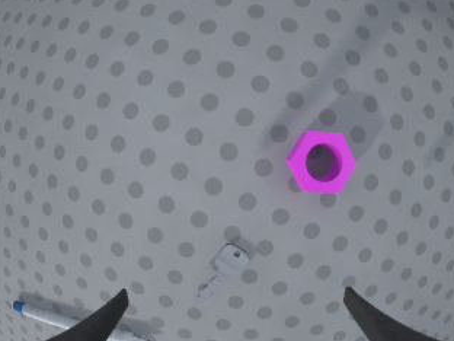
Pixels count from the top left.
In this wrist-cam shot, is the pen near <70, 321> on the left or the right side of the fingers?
left
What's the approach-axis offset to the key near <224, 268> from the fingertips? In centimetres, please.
4.1 cm
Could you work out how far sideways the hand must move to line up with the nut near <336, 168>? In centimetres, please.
5.7 cm right
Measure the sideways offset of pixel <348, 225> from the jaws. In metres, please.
0.071 m right
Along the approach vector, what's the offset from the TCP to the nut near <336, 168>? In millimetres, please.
32 mm
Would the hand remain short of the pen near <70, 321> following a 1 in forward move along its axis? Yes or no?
yes
